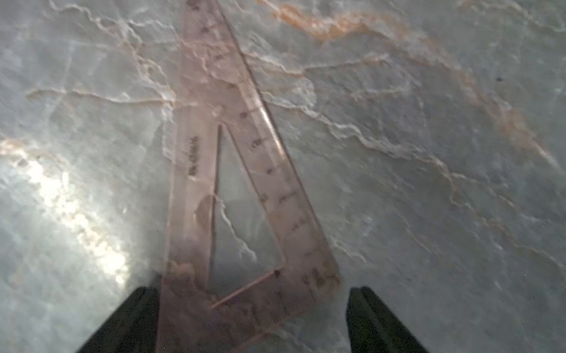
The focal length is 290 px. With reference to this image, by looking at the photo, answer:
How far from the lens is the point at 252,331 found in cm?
10.7

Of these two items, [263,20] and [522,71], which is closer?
[263,20]

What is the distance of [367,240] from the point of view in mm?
113

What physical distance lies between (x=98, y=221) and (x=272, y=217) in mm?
58

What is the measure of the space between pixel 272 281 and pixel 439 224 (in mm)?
65

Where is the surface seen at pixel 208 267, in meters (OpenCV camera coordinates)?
(-0.026, 0.028, 0.101)

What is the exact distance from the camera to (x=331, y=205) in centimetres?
10.9

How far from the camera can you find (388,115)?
0.363 feet

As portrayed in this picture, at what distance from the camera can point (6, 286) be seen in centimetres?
8.8

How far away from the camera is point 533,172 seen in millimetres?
125

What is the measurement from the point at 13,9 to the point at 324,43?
0.104 meters

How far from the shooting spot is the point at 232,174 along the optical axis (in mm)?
100

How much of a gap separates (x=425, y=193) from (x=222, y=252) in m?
0.076

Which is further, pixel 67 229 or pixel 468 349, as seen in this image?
pixel 468 349

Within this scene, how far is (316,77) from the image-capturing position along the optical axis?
104 millimetres

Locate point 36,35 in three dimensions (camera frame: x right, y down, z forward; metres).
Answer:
(-0.080, -0.042, 0.082)

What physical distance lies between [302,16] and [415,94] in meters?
0.049

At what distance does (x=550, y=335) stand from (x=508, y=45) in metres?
0.105

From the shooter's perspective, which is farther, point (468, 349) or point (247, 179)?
point (468, 349)

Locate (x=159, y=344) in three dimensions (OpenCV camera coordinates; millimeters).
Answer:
(-42, 52, 100)

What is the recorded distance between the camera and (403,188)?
0.374 feet
